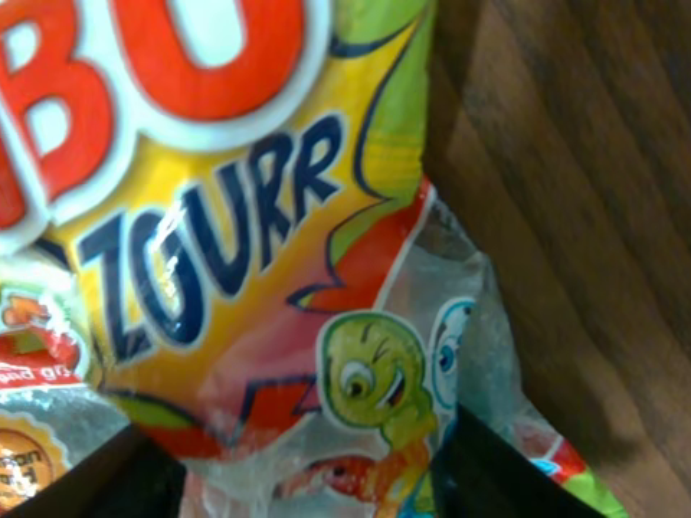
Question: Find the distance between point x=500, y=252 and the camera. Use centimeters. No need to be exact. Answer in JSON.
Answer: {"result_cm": 10}

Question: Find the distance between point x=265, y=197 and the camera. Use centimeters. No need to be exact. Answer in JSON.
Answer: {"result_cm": 6}

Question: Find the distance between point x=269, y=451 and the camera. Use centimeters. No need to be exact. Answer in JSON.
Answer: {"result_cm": 7}

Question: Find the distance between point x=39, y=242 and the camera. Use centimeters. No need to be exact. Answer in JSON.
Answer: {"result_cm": 6}

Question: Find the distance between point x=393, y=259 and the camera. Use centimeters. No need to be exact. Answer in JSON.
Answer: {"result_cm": 7}

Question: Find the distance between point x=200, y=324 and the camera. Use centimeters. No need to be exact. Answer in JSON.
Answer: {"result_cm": 6}

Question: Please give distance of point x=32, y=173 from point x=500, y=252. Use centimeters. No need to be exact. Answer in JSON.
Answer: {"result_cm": 8}

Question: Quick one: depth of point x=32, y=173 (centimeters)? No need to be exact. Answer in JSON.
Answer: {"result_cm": 6}

